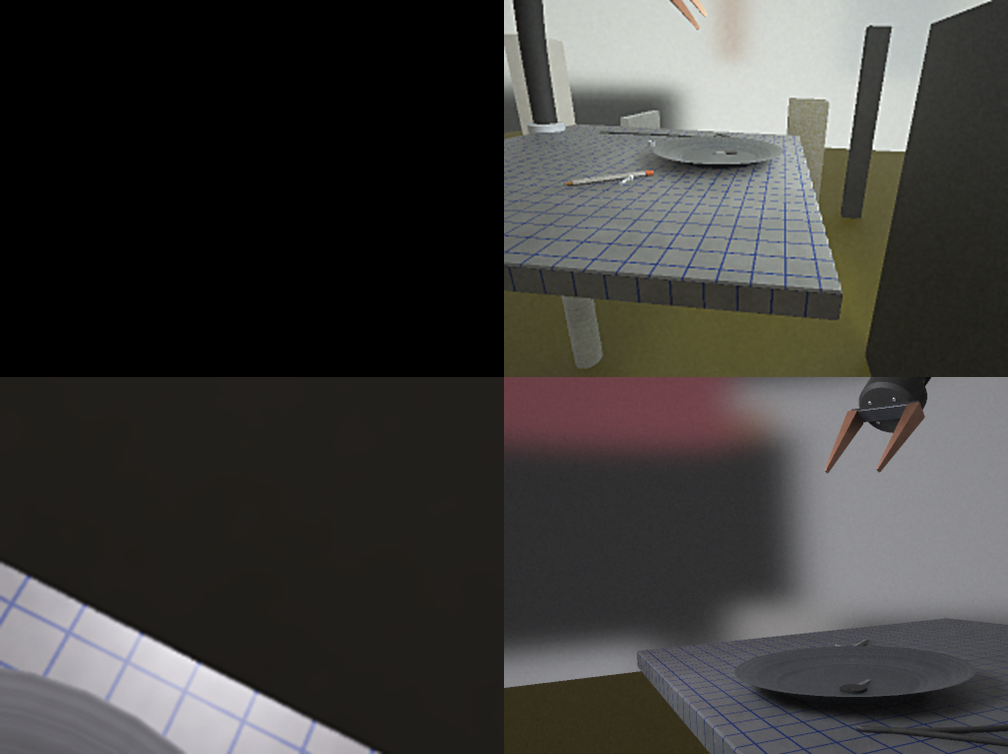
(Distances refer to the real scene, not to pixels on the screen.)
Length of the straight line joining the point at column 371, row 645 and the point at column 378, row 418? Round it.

roughly 10 inches

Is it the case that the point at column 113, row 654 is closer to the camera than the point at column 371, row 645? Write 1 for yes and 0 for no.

1

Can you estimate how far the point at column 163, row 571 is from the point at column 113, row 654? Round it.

roughly 21 inches

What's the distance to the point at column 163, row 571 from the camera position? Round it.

roughly 39 inches

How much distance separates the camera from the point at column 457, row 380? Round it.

roughly 29 inches

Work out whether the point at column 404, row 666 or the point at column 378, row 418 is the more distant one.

the point at column 404, row 666

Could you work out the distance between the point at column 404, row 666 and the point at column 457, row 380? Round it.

roughly 13 inches

